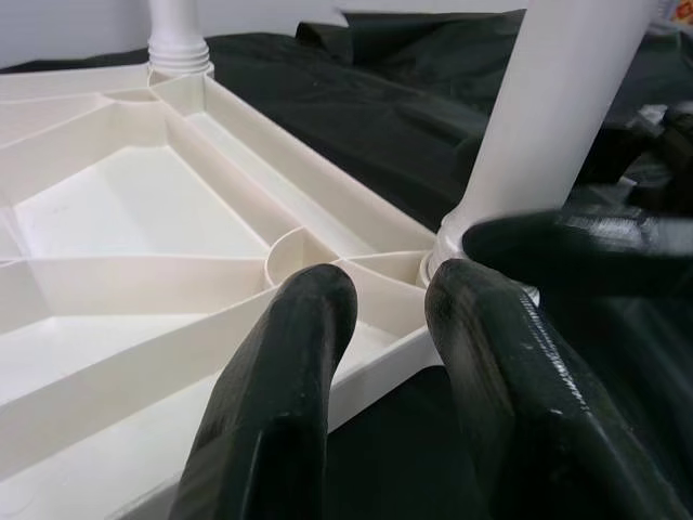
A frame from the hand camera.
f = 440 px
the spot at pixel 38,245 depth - 219mm.
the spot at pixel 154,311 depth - 193mm.
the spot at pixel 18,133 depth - 262mm.
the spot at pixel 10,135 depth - 260mm.
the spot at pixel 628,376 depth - 219mm.
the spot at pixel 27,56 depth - 405mm.
